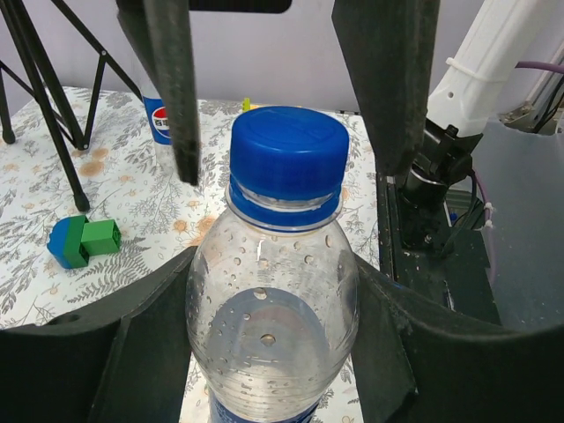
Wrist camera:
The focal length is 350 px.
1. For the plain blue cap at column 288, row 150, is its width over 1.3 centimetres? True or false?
True.
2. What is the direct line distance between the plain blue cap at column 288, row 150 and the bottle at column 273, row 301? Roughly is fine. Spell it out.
Four centimetres.
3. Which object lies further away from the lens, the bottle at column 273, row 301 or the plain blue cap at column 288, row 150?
The bottle.
